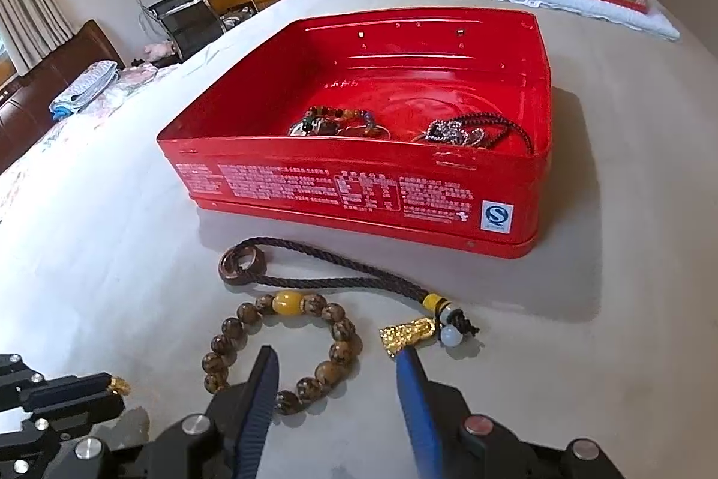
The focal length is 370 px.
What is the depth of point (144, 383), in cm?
18.6
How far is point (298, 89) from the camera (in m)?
0.349
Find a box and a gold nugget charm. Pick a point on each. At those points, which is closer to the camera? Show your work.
Box: pixel (414, 66), depth ~ 32.2 cm
Gold nugget charm: pixel (404, 335), depth ~ 16.6 cm
Compare the depths: 16.6 < 32.2
Closer to the camera: gold nugget charm
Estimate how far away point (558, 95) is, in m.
0.257
